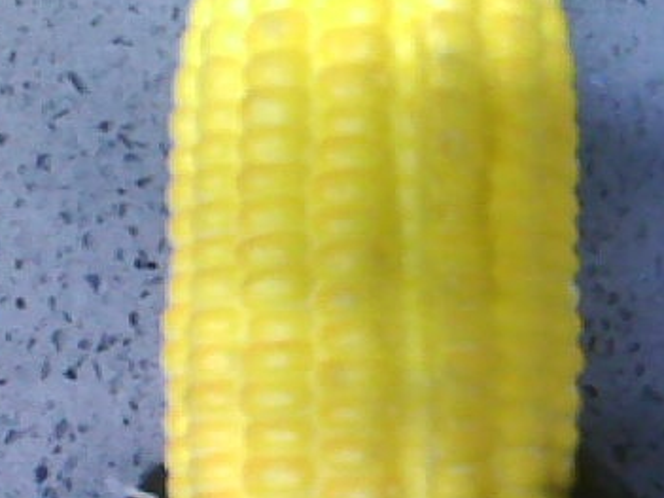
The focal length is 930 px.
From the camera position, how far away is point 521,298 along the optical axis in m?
0.098

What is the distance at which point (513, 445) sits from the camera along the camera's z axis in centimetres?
9.6

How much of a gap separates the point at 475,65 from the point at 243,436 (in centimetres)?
4.6

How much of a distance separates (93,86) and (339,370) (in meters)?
0.076

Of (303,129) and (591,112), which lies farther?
(591,112)

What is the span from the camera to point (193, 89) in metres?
0.107

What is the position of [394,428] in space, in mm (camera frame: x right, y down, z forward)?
(6, 18, 93)

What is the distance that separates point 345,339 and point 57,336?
0.061 m

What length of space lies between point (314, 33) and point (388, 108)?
1.2cm

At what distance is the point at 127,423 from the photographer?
0.448 feet

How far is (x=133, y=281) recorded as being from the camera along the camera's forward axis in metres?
0.141

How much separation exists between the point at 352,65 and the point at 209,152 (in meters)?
0.018

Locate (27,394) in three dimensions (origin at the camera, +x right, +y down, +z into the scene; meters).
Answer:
(-0.044, 0.021, 0.136)

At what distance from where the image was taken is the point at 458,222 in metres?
0.097

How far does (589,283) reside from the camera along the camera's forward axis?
5.75 inches

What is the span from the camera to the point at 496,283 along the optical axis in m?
0.097

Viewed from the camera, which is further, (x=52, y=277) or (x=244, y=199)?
(x=52, y=277)

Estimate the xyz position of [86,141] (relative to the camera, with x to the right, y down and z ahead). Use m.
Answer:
(-0.038, -0.017, 0.145)

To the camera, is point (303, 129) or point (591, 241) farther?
point (591, 241)

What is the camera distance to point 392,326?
0.094m

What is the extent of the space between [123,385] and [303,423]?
52 millimetres
